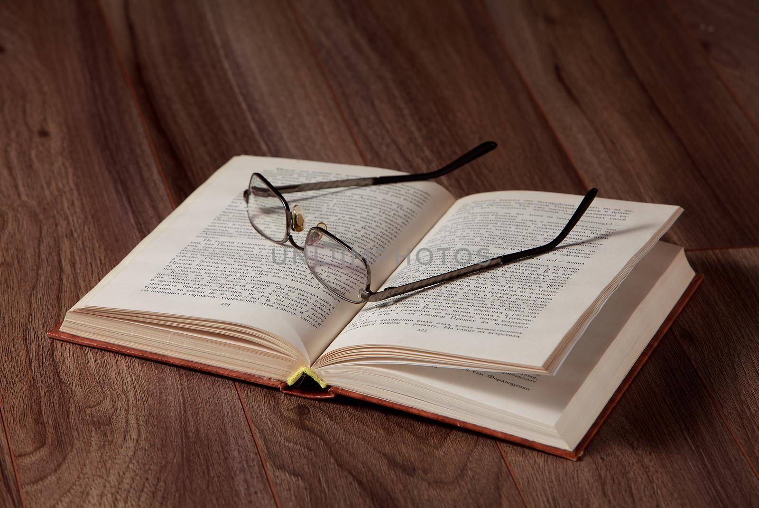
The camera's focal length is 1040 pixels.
Q: is the book page at 258,266 over 7.3 centimetres wide
A: yes
Q: Between the brown book cover and the black temple arm at 391,178, which is at greater depth?
A: black temple arm
Q: Longest dimension, the eyeglasses vs the open book: which is greater?
A: open book
Q: What's the end-to-end length of the book page at 258,266? Use cm. Leave out the unit.
A: 19.5
Q: How long is the black temple arm at 391,178 from one end to the other? Use cm. Leave out the unit.
A: 14.3
